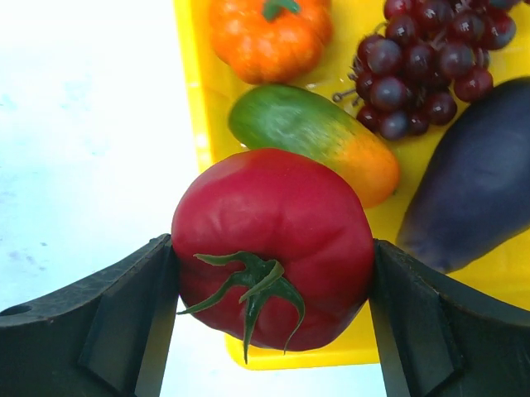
> Suppose the lens is sharp at the distance of the orange pumpkin. Is the red tomato seen at column 272, row 240 blurry from being in front of the focus or behind the focus?
in front of the focus
> Would the claim 'the orange pumpkin sits to the left of the eggplant from the camera's view' be accurate?
yes
> Which direction, right or left, must x grow across the image so that the orange pumpkin gets a smaller x than the eggplant?
right
> Would a line sliding down from the top of the photo reach the orange pumpkin before the red tomato seen at column 272, row 240?
yes
> With y measured upward from the image's bottom edge, which of the orange pumpkin or the red tomato seen at column 272, row 240 comes first when sorting by y ascending?
the red tomato
> If this scene were split into depth-ordered layers for compositing, would the layer for the eggplant sit above the layer for the red tomato seen at column 272, row 240?
no
